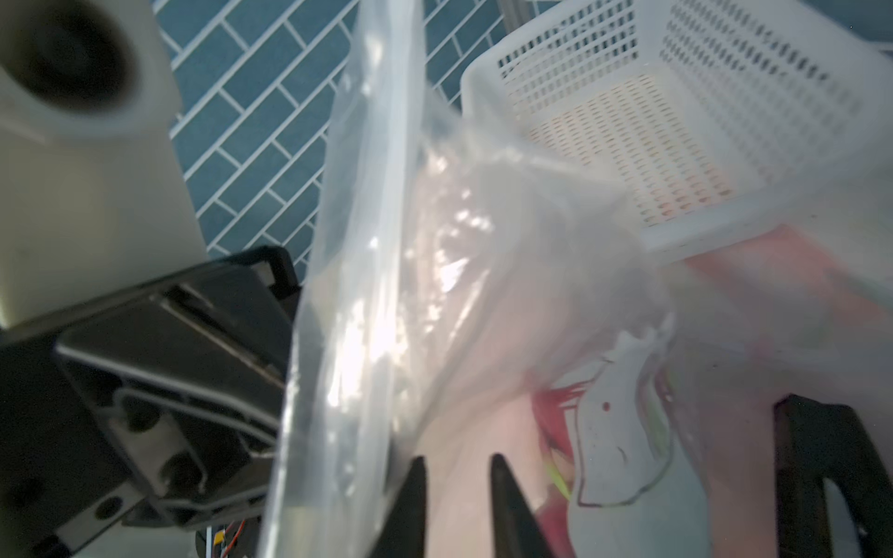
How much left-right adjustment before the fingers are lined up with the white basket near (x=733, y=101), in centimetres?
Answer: 26.3 cm to the right
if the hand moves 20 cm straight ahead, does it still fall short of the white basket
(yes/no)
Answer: yes
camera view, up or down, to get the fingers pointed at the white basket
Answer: up
